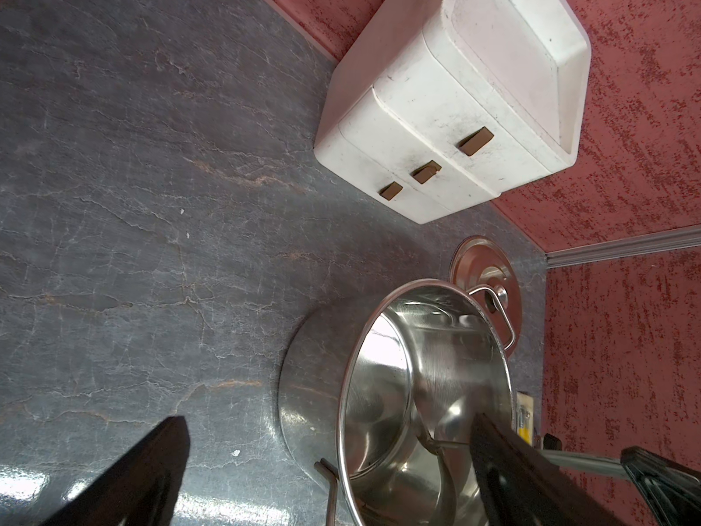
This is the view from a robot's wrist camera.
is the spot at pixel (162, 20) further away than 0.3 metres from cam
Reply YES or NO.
YES
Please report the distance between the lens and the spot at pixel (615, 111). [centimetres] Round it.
approx. 53 centimetres
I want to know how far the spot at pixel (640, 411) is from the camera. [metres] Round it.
approx. 0.68 metres
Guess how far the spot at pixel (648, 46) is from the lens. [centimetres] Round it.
approx. 44 centimetres
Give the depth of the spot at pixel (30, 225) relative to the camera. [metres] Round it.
approx. 0.27 metres
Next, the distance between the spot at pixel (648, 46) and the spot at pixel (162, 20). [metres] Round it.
approx. 0.67 metres
